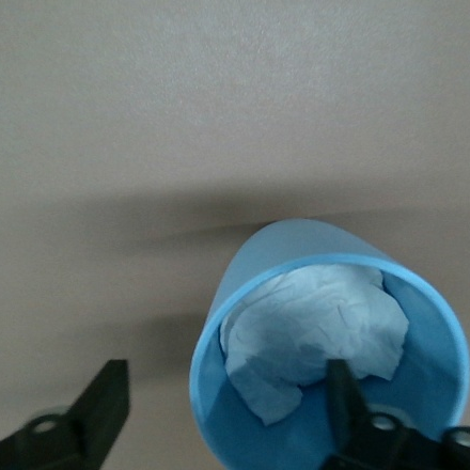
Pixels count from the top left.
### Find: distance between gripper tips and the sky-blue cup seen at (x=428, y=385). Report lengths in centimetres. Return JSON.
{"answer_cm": 7.4}

